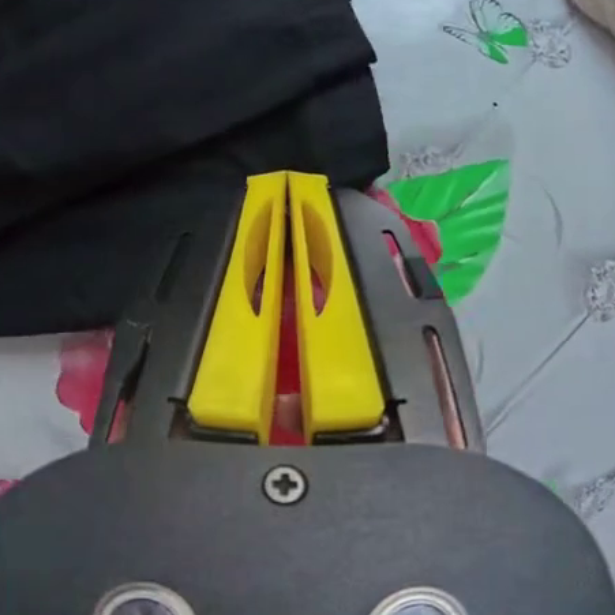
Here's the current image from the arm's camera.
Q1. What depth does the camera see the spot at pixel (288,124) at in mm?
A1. 156 mm

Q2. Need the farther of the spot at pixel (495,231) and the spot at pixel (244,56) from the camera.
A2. The spot at pixel (495,231)

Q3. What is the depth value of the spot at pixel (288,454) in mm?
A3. 57 mm

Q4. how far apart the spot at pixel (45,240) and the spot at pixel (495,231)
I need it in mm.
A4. 224 mm

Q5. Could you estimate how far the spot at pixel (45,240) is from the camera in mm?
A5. 167 mm

